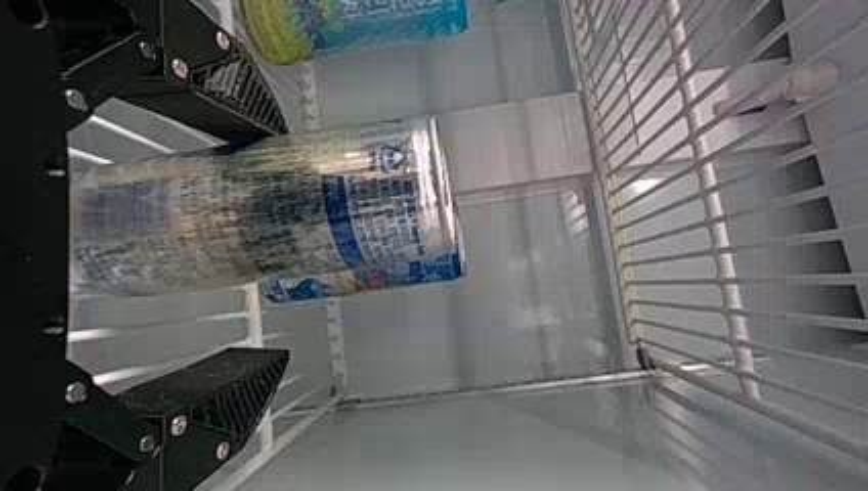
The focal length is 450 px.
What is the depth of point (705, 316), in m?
0.414
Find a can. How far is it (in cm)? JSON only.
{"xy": [324, 201], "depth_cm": 14.8}
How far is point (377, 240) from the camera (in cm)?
15.3
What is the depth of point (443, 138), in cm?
44.5
